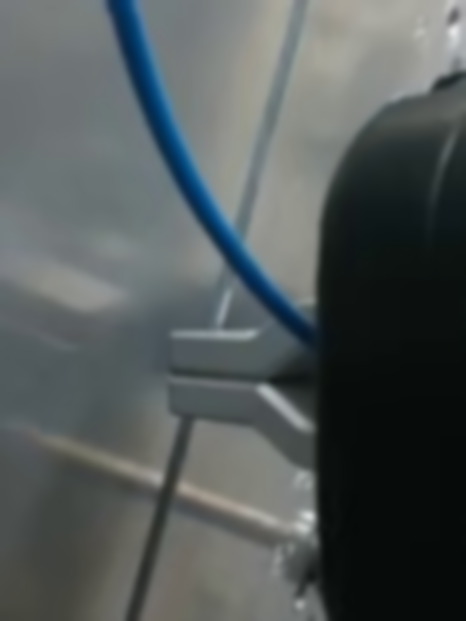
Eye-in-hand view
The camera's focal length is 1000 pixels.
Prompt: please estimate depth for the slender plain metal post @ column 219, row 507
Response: Close to 19 centimetres.

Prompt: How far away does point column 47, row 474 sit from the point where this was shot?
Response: Its depth is about 14 centimetres.

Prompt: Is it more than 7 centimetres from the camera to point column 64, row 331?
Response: yes

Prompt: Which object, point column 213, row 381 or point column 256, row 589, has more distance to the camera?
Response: Farther: point column 256, row 589

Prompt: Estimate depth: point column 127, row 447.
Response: 16 centimetres or so.

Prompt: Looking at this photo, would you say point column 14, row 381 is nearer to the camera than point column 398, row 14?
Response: yes

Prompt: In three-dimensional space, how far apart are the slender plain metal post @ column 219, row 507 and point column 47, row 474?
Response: The distance is about 5 centimetres.

